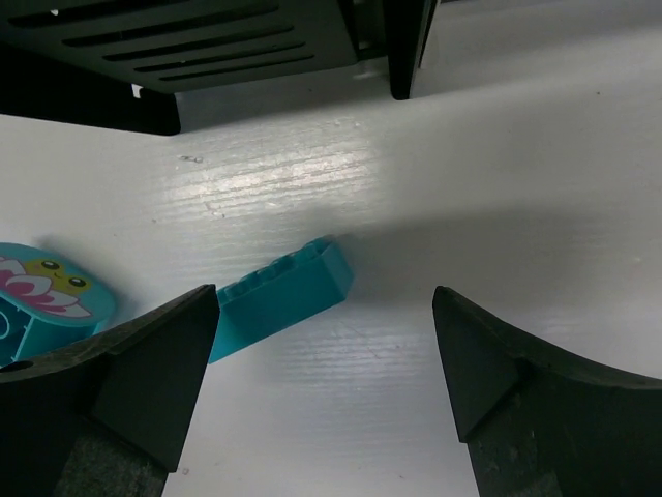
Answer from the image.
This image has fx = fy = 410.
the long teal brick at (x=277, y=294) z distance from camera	0.15m
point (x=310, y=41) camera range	0.11m
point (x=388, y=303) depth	0.18m
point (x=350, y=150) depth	0.17m
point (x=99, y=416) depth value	0.08m
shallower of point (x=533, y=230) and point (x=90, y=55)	Point (x=90, y=55)
